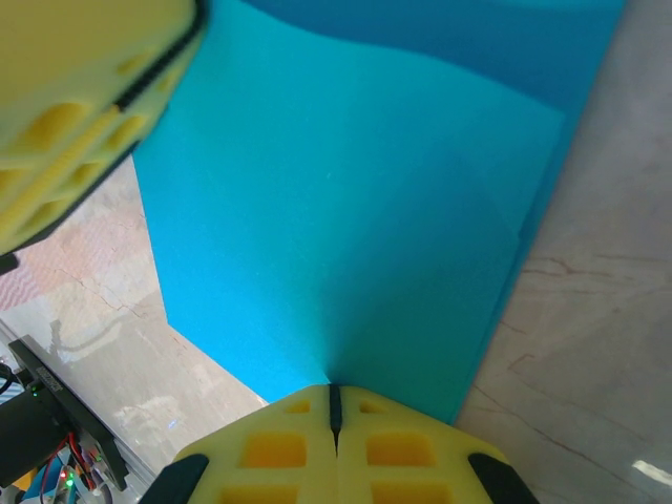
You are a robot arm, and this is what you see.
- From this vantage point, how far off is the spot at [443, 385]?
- about 2.8 inches
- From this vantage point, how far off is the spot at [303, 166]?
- about 2.8 inches
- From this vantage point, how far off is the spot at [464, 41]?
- about 1.8 inches
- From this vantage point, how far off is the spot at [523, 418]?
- about 2.6 inches
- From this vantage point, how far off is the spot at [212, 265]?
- about 4.1 inches
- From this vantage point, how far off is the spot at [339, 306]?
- about 3.1 inches
